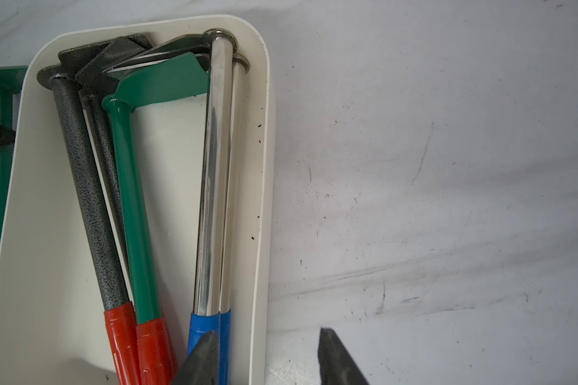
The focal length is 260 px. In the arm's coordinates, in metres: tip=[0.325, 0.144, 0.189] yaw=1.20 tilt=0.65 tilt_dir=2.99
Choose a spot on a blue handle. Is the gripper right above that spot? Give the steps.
Blue handle: pixel (225, 322)
Going straight down, the gripper lands at: (295, 282)
Gap right in the image ≈ -0.067 m
Gap up in the image ≈ -0.035 m
Image right, in the arm's axes = (cos(yaw), sin(yaw)) = (cos(1.20), sin(1.20)) = (0.362, 0.932)
Image up, in the arm's axes = (-sin(yaw), cos(yaw)) = (-0.932, 0.362)
Move = gap right · image right + gap up · image up = -0.067 · (0.362, 0.932) + (-0.035) · (-0.932, 0.362) = (0.008, -0.075) m
New position = tip + move = (0.325, 0.144) + (0.008, -0.075) = (0.333, 0.069) m
Distance to move = √(0.008² + (-0.075)²) = 0.075 m
Lined up (within 0.02 m)? 0.075 ≥ 0.02, so no
